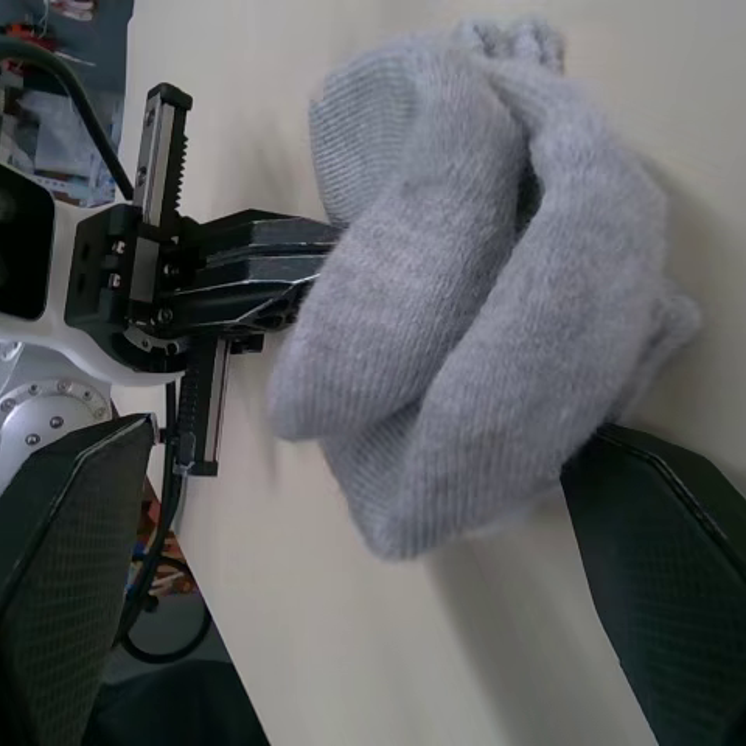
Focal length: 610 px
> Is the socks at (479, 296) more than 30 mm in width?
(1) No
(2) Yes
2
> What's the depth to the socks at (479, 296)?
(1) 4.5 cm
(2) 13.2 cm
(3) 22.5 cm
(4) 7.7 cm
4
